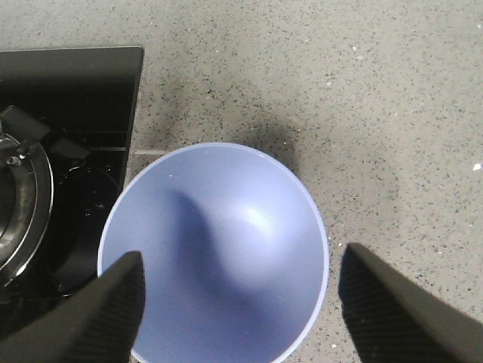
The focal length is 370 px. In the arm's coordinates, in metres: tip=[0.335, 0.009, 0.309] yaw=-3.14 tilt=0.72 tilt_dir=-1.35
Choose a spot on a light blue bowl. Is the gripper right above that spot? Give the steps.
Light blue bowl: pixel (215, 250)
Going straight down, the gripper lands at: (286, 289)
Gap right in the picture ≈ -0.058 m
Gap up in the picture ≈ 0.033 m
Picture right, in the arm's axes = (cos(yaw), sin(yaw)) = (cos(-3.14), sin(-3.14)) = (-1.000, -0.002)
Picture up, in the arm's axes = (-sin(yaw), cos(yaw)) = (0.002, -1.000)
Move = gap right · picture right + gap up · picture up = -0.058 · (-1.000, -0.002) + 0.033 · (0.002, -1.000) = (0.058, -0.033) m
Target = tip + move = (0.335, 0.009) + (0.058, -0.033) = (0.393, -0.024) m
Distance to move = √(0.058² + (-0.033)²) = 0.067 m
Lined up (within 0.02 m)? 0.067 ≥ 0.02, so no
